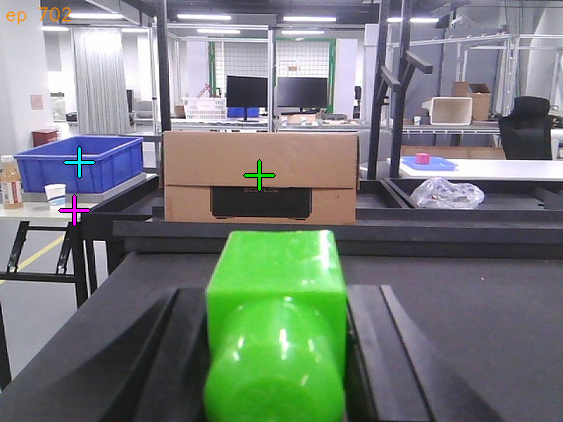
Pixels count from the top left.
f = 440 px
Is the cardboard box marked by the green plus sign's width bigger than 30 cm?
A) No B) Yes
A

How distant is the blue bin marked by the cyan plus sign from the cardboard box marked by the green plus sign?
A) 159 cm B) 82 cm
B

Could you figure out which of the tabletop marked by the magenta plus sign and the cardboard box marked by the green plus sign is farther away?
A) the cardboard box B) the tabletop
B

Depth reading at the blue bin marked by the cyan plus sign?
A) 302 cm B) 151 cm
B

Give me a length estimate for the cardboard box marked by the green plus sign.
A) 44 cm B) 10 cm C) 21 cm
A

